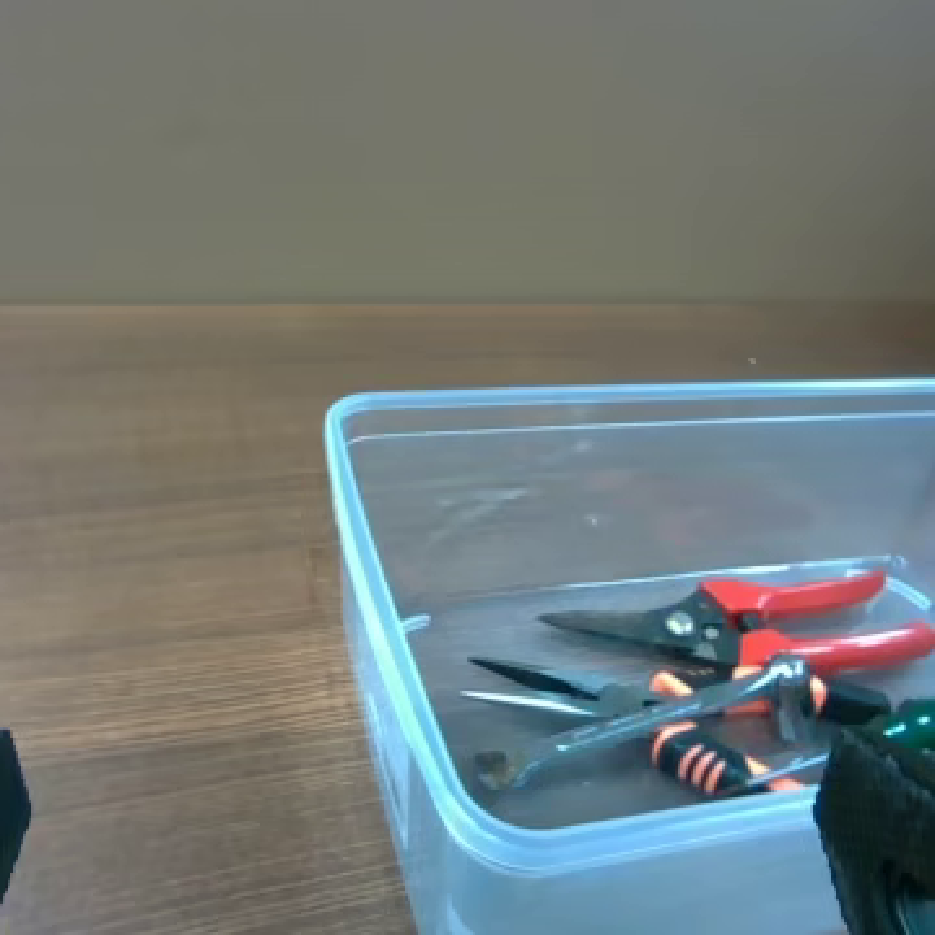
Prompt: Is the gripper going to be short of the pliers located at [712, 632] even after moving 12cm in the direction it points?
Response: yes

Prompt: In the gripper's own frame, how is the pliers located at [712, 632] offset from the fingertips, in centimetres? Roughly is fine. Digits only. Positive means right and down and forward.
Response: [12, 15, 22]

